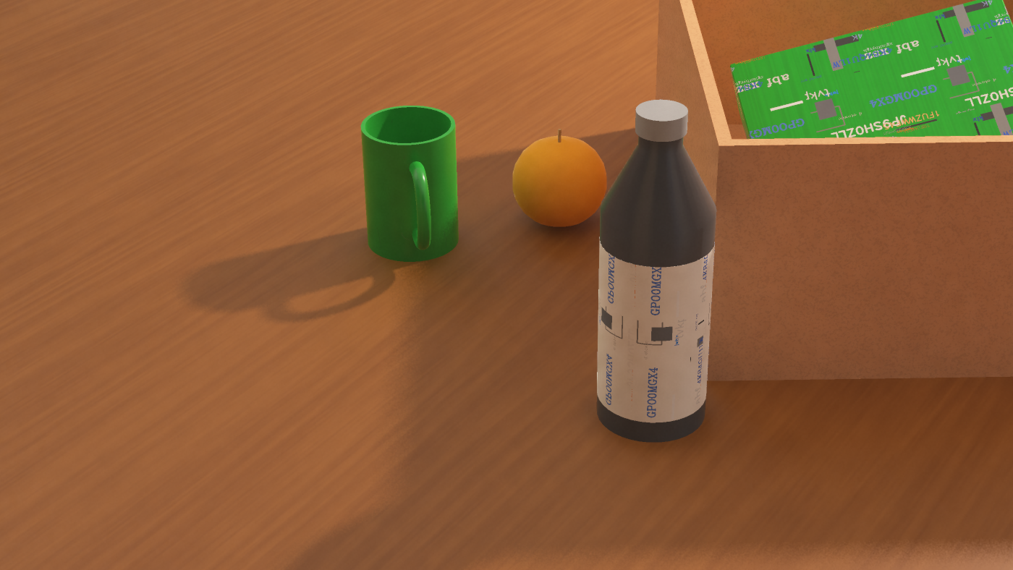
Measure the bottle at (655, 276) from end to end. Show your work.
Actual size ≈ 21.5 cm
Edges: (652, 442), (660, 100)
Size in pixels = √((660 - 652)² + (442 - 100)²) = 342 px
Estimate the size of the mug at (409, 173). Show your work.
Actual size ≈ 11.7 cm
Edges: (407, 105), (412, 261)
Size in pixels = √((412 - 407)² + (261 - 105)²) = 156 px
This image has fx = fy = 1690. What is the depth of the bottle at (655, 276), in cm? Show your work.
Depth = focal length · actual size / size in pixels = 1690 · 21.5 / 342 = 106.2 cm
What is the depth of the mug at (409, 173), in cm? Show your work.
Depth = focal length · actual size / size in pixels = 1690 · 11.7 / 156 = 126.8 cm
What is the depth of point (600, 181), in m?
1.26
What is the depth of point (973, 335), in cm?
108.7
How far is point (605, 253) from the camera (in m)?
1.00
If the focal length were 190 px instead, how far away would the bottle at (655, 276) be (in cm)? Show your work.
Depth = focal length · actual size / size in pixels = 190 · 21.5 / 342 = 11.9 cm
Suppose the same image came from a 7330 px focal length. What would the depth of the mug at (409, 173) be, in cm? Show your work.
Depth = focal length · actual size / size in pixels = 7330 · 11.7 / 156 = 549.8 cm
